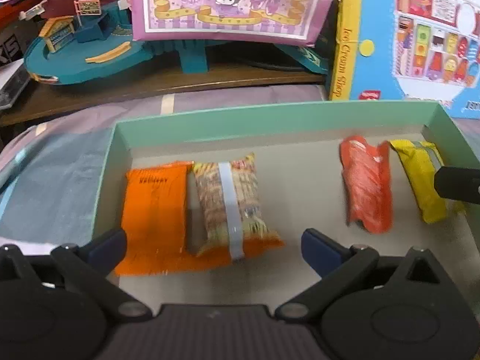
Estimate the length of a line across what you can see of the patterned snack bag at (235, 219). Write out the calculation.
True span ≈ 8.0 cm
Edge pixels: (226, 162), (241, 258)
Apparent span = √((241 - 226)² + (258 - 162)²) = 97 px
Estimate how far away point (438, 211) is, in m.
0.203
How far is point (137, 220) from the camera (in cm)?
22.4
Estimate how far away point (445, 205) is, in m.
0.203
